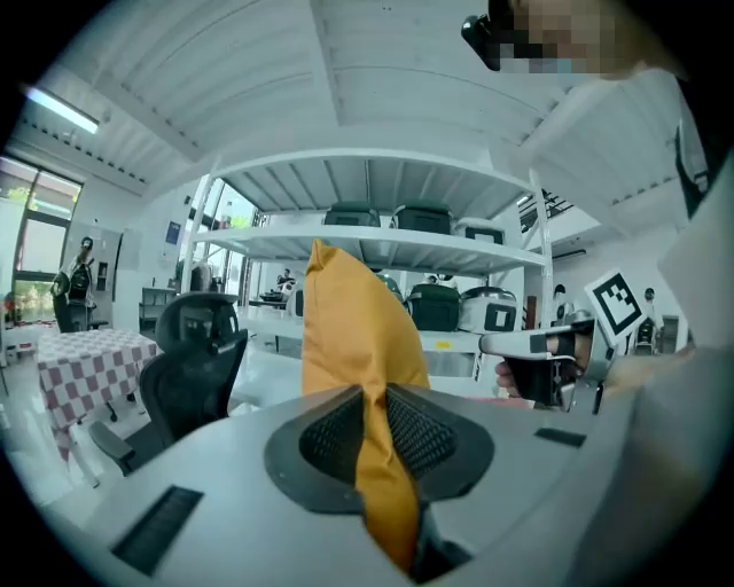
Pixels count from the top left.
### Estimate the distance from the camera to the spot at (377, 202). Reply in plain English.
113.2 centimetres from the camera.

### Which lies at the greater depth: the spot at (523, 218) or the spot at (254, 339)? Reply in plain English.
That would be the spot at (523, 218).

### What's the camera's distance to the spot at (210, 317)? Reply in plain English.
Its depth is about 38.6 centimetres.

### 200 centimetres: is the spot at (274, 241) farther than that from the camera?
nope

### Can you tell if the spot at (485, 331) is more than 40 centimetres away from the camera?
yep

